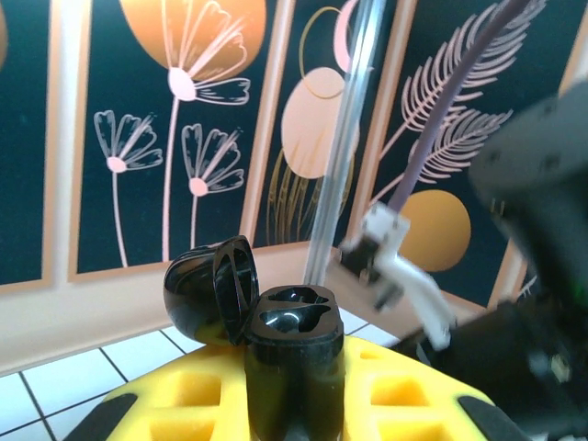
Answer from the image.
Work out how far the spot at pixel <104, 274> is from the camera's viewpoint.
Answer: 559 millimeters
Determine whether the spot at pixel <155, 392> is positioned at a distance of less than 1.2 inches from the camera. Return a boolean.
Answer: false
